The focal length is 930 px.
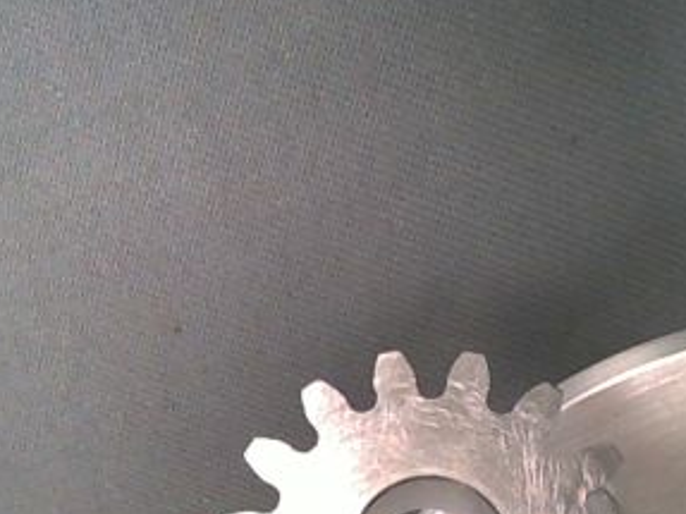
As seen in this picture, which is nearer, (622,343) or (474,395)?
(474,395)

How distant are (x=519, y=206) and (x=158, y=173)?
50 mm

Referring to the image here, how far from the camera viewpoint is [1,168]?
0.133 meters

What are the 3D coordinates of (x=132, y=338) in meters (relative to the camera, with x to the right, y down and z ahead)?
(-0.031, 0.012, 0.138)

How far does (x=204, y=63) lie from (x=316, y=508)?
67 mm

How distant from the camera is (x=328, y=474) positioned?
0.281 feet

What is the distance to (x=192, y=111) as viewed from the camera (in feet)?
0.423

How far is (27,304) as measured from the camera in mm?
138

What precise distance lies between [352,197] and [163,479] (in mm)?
54

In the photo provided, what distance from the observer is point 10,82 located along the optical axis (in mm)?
130

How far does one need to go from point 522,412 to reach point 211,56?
68 millimetres

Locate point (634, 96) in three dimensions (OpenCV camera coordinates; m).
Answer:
(0.038, -0.021, 0.125)

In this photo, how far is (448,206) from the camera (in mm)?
130

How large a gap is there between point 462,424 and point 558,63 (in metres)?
0.059

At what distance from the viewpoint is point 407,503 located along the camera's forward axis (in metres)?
0.085

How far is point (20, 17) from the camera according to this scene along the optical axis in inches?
5.01

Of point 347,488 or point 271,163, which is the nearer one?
point 347,488

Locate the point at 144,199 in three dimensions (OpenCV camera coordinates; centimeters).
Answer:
(-2.8, -0.8, 13.2)

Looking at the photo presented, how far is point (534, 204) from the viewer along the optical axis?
0.424ft
